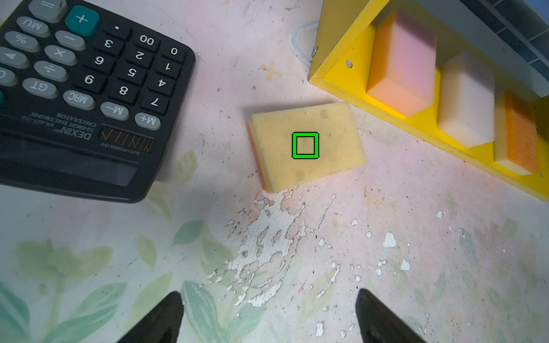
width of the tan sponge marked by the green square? Maybe 6.8cm.
